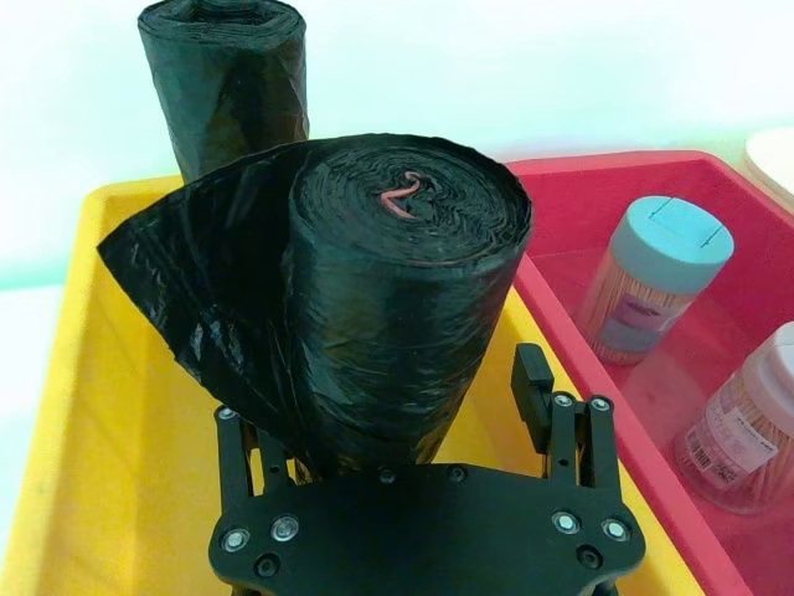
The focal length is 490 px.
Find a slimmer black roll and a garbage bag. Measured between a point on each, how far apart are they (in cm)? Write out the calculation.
Slimmer black roll: at (225, 75), depth ≈ 14.0 cm
Garbage bag: at (397, 286), depth ≈ 8.0 cm
Offset in the image plane ≈ 8.0 cm
Depth offset = 14.0 − 8.0 = 6.0 cm
Straight-line distance = √(offset in the image plane² + depth offset²) = √(8.0² + 6.0²) = 10.0 cm
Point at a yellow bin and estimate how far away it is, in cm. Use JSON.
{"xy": [87, 248], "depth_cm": 20.5}
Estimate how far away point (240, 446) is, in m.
0.135
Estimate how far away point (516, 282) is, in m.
0.221
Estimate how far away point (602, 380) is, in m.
0.183
